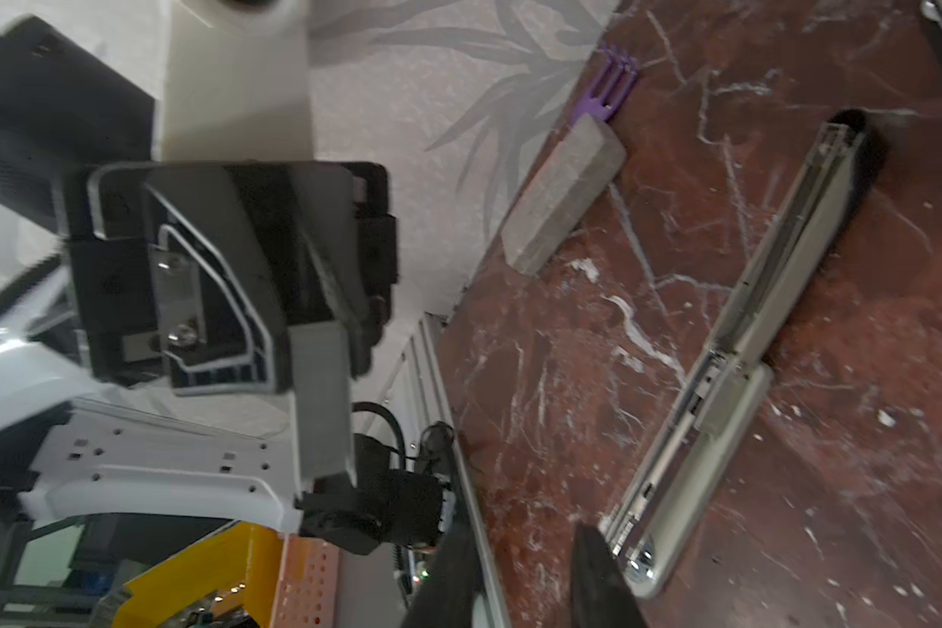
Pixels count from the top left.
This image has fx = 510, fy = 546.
what's the side-to-side gap from the fingers to the grey block
Reply in plain English.
Probably 68 mm to the right.
Would the grey block remain out ahead of the end effector after it moves 680 mm forward? Answer yes or no.
no
